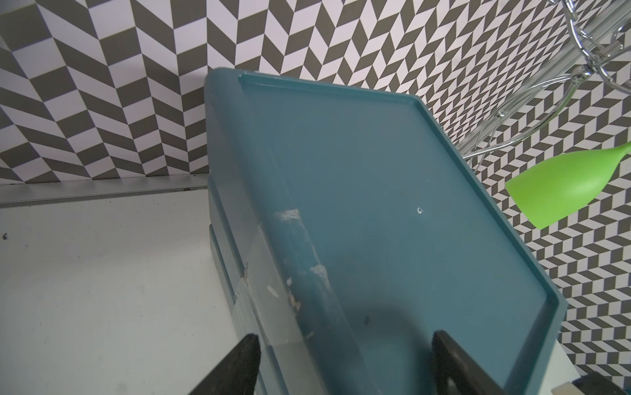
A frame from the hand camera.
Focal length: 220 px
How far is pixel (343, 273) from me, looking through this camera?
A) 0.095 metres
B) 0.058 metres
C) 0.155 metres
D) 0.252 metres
A
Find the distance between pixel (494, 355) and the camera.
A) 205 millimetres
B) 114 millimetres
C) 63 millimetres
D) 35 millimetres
B
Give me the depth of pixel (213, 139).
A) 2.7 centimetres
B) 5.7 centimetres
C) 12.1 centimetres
C
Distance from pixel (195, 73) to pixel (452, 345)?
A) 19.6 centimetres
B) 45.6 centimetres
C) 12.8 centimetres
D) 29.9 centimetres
D
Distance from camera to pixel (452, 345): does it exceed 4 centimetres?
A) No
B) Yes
B
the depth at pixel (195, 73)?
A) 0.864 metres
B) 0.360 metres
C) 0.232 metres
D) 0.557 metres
C
